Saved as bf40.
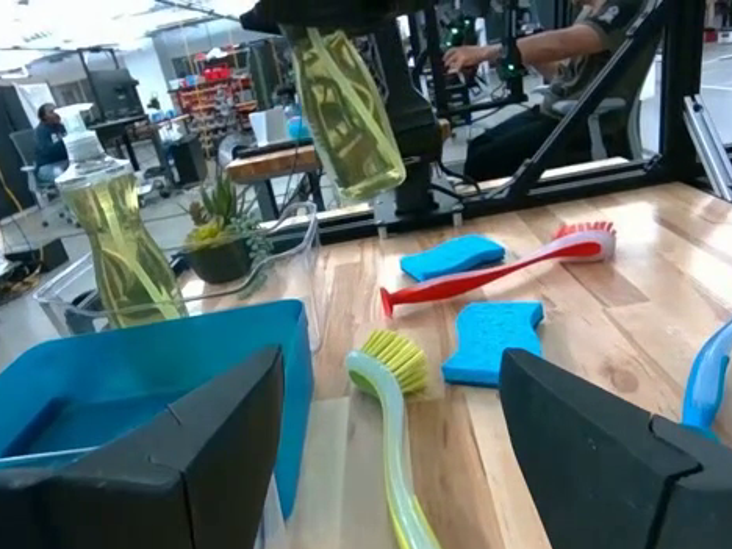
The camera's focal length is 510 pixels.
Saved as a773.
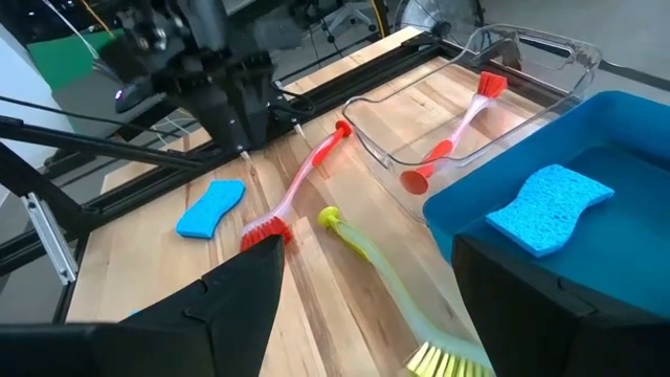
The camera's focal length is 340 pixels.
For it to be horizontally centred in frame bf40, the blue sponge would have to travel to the left.
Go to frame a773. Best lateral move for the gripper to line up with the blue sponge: right.
